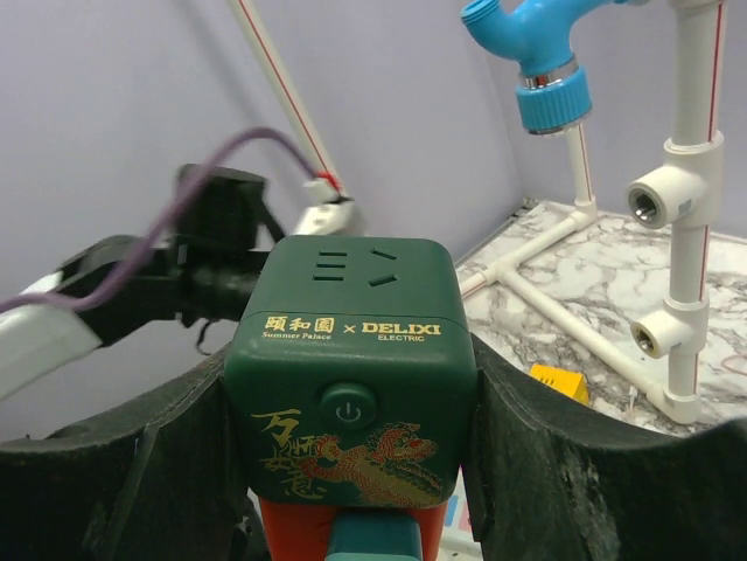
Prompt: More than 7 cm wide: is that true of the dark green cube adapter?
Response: no

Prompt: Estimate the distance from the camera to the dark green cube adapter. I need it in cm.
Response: 9.3 cm

